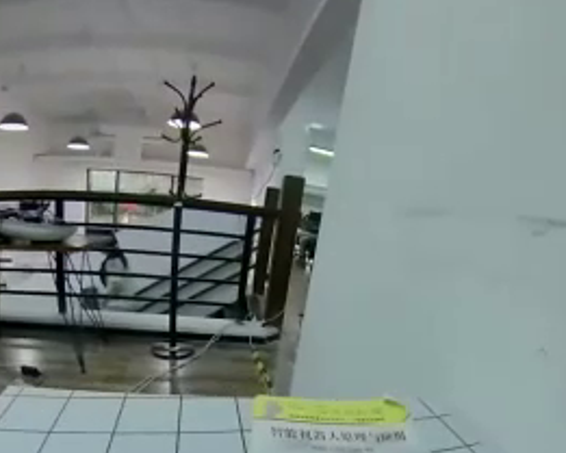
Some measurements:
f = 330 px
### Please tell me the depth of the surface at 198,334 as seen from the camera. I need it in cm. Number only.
242.5

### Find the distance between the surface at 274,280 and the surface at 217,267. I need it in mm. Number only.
482

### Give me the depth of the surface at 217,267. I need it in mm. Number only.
2708

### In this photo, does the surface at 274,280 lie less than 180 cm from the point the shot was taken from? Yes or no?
No.

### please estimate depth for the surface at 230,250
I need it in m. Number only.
2.763

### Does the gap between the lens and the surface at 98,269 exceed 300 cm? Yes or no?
No.

